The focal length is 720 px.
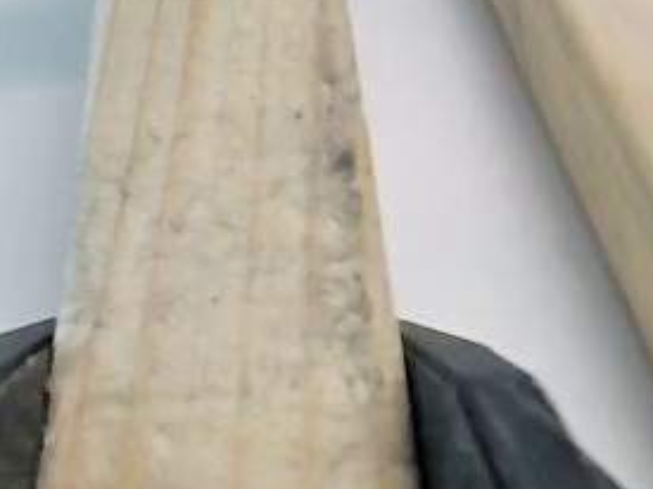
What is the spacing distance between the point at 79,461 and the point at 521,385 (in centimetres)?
4.7

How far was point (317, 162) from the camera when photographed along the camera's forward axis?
0.098m

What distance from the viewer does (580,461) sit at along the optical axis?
0.068 meters

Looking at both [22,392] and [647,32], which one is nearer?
[22,392]

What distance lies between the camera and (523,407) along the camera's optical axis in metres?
0.073

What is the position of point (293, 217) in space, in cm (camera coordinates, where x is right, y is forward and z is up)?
(-0.4, 9.4, 0.3)

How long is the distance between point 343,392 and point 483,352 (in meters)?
0.016

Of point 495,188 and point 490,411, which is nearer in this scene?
point 490,411

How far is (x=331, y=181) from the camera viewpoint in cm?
9.7

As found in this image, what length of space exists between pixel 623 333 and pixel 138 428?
8.5cm

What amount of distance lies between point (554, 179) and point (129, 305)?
0.091m

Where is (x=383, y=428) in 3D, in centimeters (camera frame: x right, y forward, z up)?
(0.6, 8.0, -2.0)

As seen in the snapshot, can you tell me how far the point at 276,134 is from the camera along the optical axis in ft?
0.330

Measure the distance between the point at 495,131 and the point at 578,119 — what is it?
0.016 meters

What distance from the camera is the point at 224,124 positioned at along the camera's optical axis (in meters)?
0.101

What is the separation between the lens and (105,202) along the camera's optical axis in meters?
0.092

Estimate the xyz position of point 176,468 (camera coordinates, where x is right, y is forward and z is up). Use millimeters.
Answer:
(-16, 75, -24)

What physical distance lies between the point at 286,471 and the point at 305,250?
0.092ft

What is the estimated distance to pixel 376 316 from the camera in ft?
0.288

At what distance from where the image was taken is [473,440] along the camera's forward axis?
2.71 inches
